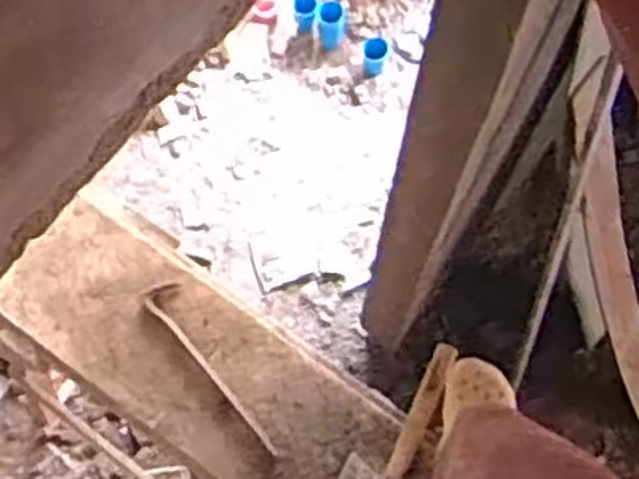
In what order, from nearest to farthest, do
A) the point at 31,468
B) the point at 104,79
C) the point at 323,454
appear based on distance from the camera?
the point at 104,79 < the point at 323,454 < the point at 31,468

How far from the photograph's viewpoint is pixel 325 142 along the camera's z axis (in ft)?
8.153

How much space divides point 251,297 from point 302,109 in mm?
535

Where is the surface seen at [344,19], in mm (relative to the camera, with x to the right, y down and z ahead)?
(64, -572, 2469)

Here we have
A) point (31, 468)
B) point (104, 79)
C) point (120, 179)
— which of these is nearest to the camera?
point (104, 79)

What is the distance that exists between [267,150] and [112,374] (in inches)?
46.07

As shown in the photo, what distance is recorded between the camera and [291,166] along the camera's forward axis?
2468 millimetres

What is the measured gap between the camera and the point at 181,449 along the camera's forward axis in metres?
1.361

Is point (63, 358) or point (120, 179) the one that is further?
point (120, 179)

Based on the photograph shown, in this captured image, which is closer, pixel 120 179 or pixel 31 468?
pixel 31 468

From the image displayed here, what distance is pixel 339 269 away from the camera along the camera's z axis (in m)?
2.309

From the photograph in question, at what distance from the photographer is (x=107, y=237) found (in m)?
1.441

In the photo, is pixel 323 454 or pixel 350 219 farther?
pixel 350 219

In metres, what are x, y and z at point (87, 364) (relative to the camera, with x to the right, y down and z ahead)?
(-0.349, 0.189, 1.403)

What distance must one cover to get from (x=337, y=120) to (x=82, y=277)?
119.0 centimetres

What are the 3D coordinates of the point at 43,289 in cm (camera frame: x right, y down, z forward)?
(-42.1, 7.7, 142.5)

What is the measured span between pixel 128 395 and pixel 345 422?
32.4cm

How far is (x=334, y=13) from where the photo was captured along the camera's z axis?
2.449m

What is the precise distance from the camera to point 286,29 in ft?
8.171

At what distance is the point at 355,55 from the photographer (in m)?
2.466

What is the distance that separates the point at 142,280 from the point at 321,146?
1.136m

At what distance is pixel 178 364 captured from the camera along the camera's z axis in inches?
55.06

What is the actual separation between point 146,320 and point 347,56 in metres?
1.264
